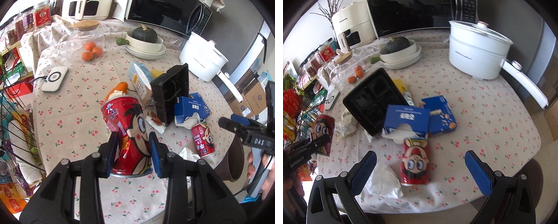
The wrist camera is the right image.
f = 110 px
- Work out how far pixel (399, 56) is from the camera's viewpoint. In cm, please. A rough figure will do. Tell me briefly.
- I'd say 32 centimeters.
- Work out how far the blue biscuit box near (407, 121) is from the camera's viewpoint. In cm, please. A rough figure will do. Tell me briefly.
- I'd say 20 centimeters.
- Work out how far pixel (475, 61) is from the camera's viewpoint. In cm, please. A rough figure will do. Tell me briefly.
- I'd say 26 centimeters.
- Work out how far pixel (397, 55) is from the camera's viewpoint. In cm, please. A rough figure will do. Tell me briefly.
- I'd say 31 centimeters.
- Work out how far pixel (345, 50) is from the camera's viewpoint. In cm, please. A rough figure will do. Tell me briefly.
- I'd say 33 centimeters.
- Work out how far pixel (495, 189) is from the camera's viewpoint. In cm, please. A rough figure will do. Tell me briefly.
- I'd say 5 centimeters.
- how far behind pixel (489, 199), depth-wise, is pixel (432, 191), in cm? A rough figure will do. Tell me briefly.
- About 13 centimeters further away.
- Compute the norm of the vector from the blue biscuit box near (407, 121) to pixel (397, 55). In cm, please. A rough figure will do. Tell me briefly.
- Approximately 26 centimeters.
